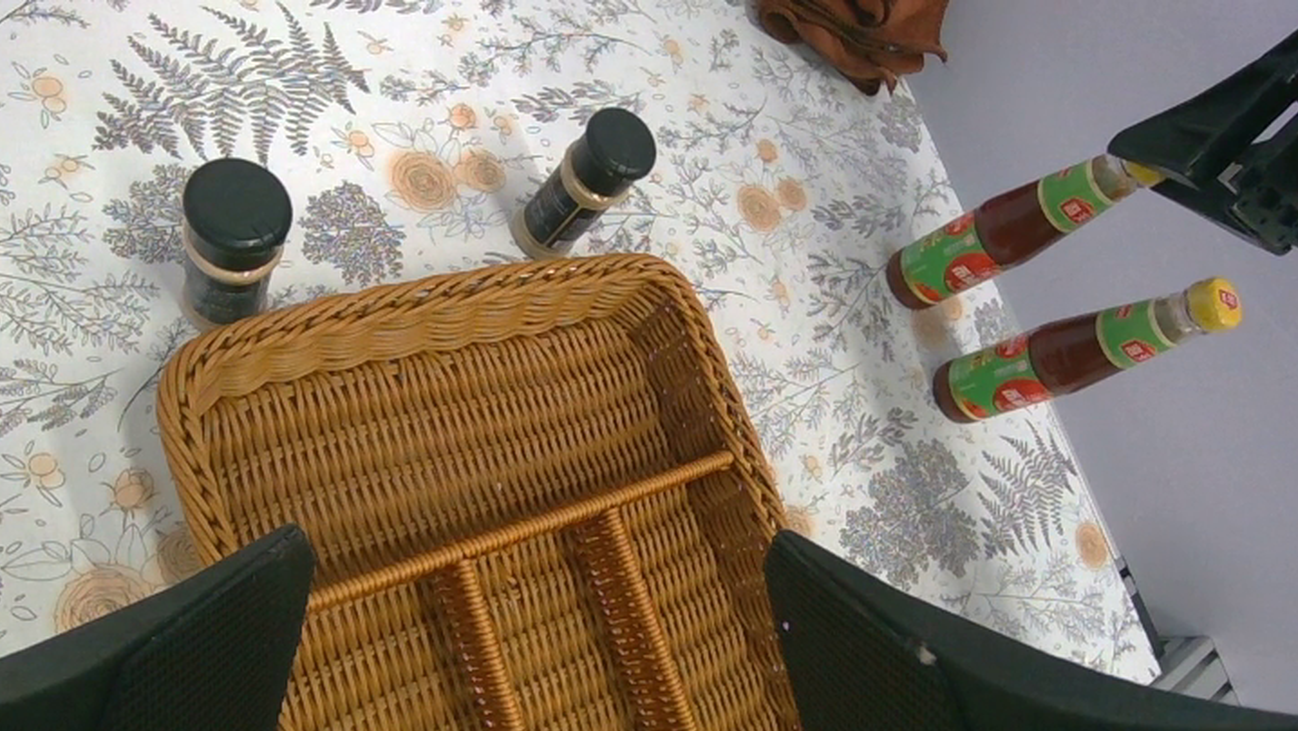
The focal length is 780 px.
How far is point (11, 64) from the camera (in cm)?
38.1
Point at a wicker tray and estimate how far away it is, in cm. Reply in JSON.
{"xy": [481, 420], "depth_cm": 43.4}
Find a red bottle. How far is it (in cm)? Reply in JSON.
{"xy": [1007, 230], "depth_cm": 53.9}
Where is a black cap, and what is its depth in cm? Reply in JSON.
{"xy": [235, 203], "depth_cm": 30.5}
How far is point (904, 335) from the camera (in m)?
0.621
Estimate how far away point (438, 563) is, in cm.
34.9
